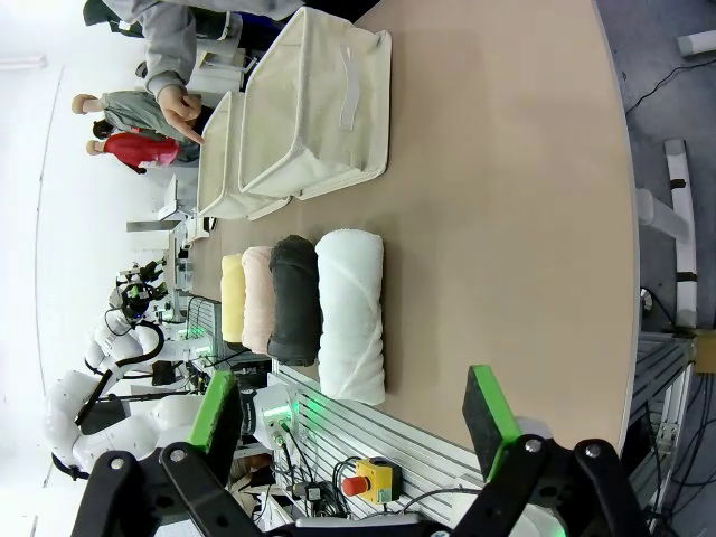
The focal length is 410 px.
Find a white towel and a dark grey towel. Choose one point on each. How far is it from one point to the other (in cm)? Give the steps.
White towel: pixel (351, 374), depth ≈ 46.5 cm
Dark grey towel: pixel (294, 341), depth ≈ 62.5 cm
Gap across the image ≈ 9.4 cm
Depth gap = 62.5 - 46.5 = 16.0 cm
Straight-line distance = √(gap across the image² + depth gap²) = √(9.4² + 16.0²) = 18.6 cm
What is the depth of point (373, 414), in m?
0.796
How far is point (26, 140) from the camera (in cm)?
348.0
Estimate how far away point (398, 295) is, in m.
0.494
